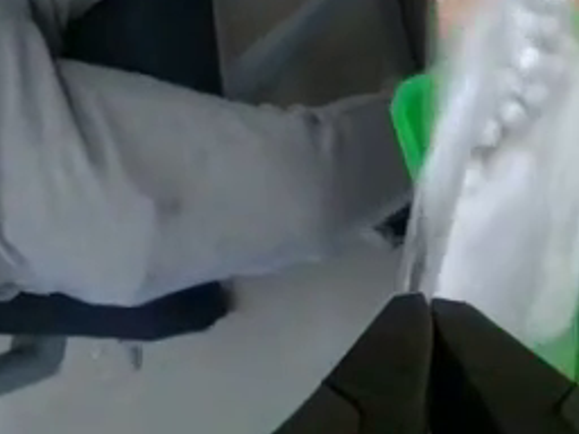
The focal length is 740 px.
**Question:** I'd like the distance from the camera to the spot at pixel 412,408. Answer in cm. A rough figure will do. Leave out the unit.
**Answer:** 7

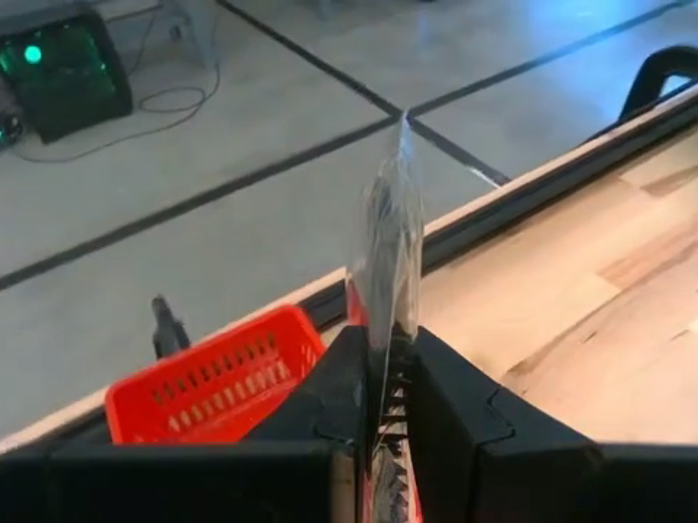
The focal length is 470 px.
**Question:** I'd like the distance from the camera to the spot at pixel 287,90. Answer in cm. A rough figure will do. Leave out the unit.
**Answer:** 253

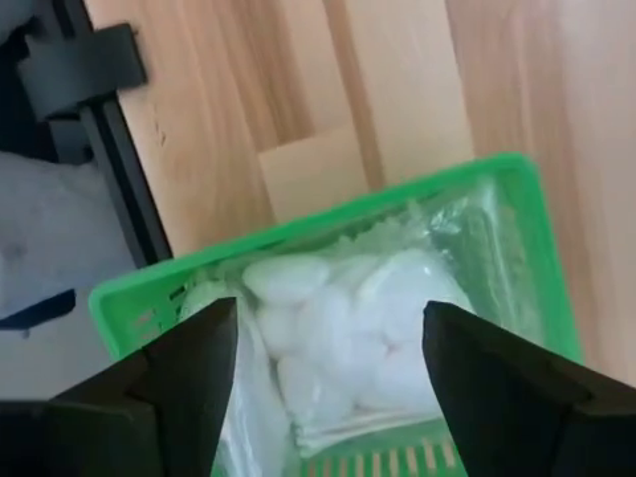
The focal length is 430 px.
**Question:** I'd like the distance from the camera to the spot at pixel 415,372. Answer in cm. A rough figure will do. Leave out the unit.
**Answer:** 15

